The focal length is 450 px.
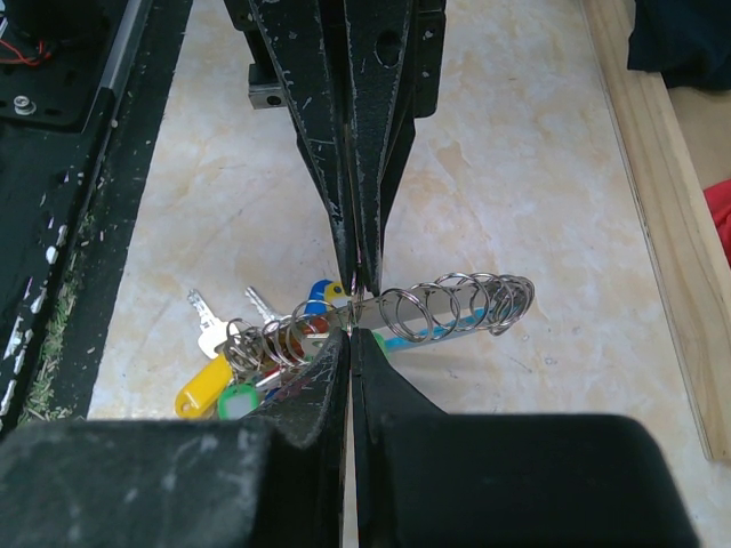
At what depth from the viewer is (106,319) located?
0.299 m

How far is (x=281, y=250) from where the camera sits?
12.92 inches

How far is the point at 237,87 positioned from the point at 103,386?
0.259m

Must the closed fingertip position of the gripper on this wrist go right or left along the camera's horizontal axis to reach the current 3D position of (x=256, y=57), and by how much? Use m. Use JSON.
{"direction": "left", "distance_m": 0.040}

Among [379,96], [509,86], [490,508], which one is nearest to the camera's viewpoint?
[490,508]

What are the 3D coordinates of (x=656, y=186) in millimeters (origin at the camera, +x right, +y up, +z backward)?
(262, 82, -400)

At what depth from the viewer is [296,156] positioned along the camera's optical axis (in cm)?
36.3

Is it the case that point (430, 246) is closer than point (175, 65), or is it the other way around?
point (430, 246)

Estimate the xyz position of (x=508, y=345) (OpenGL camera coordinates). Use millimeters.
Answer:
(108, -51, -336)

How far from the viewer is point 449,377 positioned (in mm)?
317

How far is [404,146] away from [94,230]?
10.04 inches

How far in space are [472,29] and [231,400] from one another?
44.7 cm

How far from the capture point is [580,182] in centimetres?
41.8

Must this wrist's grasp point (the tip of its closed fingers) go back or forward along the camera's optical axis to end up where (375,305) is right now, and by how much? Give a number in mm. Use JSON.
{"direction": "forward", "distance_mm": 30}

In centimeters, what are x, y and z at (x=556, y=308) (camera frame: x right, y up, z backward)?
(15.4, -2.5, -35.8)

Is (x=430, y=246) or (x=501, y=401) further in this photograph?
(x=430, y=246)

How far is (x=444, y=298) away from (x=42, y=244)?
27.2 cm

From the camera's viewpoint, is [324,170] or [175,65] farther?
[175,65]

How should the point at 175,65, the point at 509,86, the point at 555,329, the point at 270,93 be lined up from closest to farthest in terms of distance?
the point at 270,93 → the point at 555,329 → the point at 175,65 → the point at 509,86

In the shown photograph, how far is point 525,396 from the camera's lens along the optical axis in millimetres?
323

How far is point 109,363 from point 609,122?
1.639 feet

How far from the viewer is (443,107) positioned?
0.419m

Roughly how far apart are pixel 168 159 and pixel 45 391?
18.0 cm

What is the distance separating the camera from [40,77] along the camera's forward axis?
0.326 meters

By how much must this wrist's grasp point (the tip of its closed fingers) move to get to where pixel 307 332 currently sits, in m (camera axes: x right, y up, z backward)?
(-0.023, -0.005, -0.060)

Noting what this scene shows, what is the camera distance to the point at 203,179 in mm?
338

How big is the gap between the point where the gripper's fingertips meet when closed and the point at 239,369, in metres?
0.098
